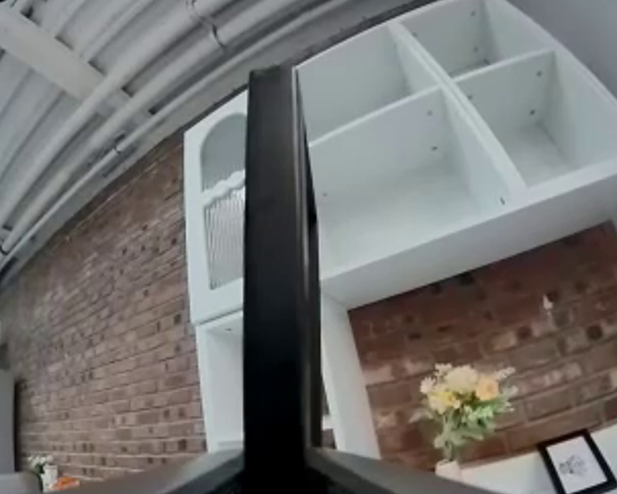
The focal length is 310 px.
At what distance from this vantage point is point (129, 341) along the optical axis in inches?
44.55

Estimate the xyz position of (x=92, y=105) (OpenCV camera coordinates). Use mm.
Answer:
(-1009, -719, 1253)

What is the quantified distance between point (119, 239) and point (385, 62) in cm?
140.2

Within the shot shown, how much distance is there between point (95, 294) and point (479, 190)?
1.665 meters

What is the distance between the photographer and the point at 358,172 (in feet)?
2.604

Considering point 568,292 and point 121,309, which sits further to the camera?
point 121,309

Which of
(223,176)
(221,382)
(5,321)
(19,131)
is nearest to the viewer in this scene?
(221,382)

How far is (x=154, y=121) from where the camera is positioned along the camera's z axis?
1.437 m

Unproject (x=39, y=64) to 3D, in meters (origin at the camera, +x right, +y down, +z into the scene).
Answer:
(-1.289, -0.969, 1.136)

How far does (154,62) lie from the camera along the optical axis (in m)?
1.461

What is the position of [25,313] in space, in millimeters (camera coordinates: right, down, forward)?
(-2096, 425, 1731)

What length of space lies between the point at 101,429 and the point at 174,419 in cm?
49.1

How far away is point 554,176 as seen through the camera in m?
0.659

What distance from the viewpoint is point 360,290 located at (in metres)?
0.646

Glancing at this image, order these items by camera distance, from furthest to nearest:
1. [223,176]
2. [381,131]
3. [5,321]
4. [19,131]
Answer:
[5,321] > [19,131] > [223,176] > [381,131]

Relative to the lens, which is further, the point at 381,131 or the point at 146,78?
the point at 146,78

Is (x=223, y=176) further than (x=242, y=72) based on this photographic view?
No

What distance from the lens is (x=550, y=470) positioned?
1.311ft

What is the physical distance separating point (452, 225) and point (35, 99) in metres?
2.251

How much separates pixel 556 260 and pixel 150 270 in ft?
4.633

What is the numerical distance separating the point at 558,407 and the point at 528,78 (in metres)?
0.730

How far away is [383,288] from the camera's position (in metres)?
0.670

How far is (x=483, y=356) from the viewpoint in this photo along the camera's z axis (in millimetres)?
650
